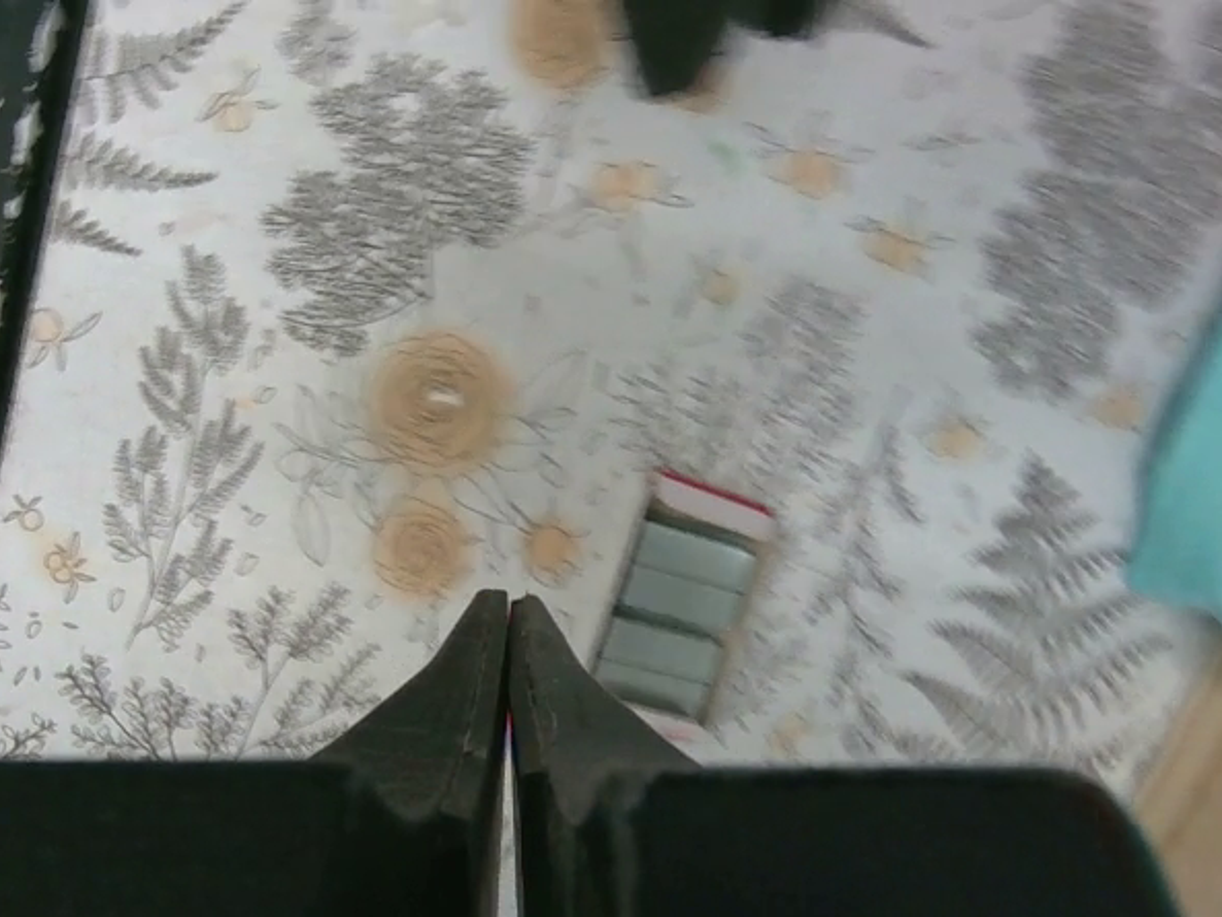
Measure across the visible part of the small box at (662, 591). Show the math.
Real size ≈ 4.1 cm
Edge pixels: (620, 577), (740, 617)
Size in pixels = √((740 − 620)² + (617 − 577)²) = 126 px
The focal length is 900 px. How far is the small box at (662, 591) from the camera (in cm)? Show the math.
Depth = focal length × real size / size in pixels = 900 × 4.1 / 126 = 29.3 cm
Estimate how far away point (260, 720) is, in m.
0.259
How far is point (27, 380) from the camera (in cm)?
23.3
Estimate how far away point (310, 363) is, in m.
0.244
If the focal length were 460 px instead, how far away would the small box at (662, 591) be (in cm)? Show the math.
Depth = focal length × real size / size in pixels = 460 × 4.1 / 126 = 15.0 cm
